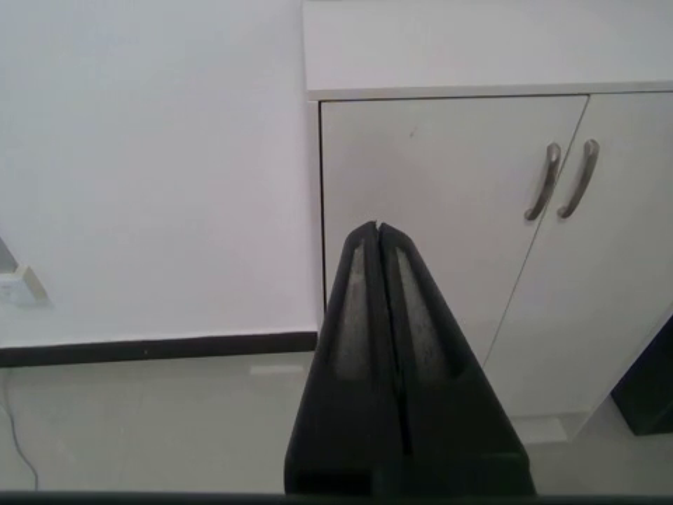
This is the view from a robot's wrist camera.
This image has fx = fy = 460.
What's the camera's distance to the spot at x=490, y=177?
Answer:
approximately 49.3 cm
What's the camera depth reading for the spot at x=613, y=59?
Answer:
approximately 46.6 cm
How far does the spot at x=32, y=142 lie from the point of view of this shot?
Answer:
approximately 75.1 cm
